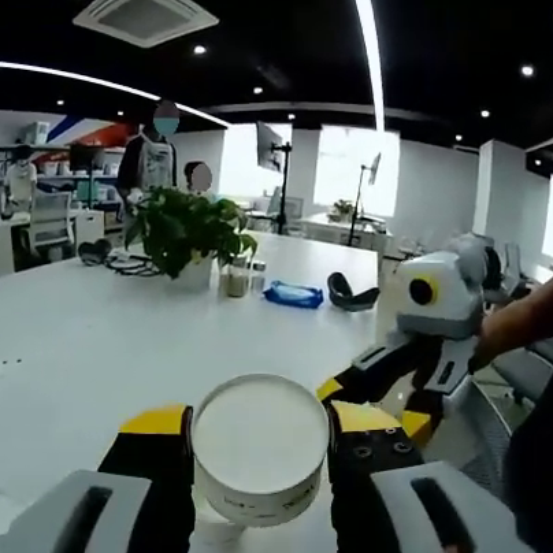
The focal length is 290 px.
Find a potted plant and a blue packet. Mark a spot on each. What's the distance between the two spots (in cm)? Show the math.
Potted plant: pixel (186, 230), depth: about 75.3 cm
Blue packet: pixel (281, 292), depth: about 84.3 cm
Offset in the image plane: about 30.9 cm
Depth offset = 84.3 - 75.3 = 9.0 cm
Straight-line distance = sqrt(offset in the image plane^2 + depth offset^2) = sqrt(30.9^2 + 9.0^2) = 32.2 cm
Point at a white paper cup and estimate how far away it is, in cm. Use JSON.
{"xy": [259, 429], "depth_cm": 9.4}
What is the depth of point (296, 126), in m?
5.58
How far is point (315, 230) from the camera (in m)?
3.59
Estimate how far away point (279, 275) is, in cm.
111.3
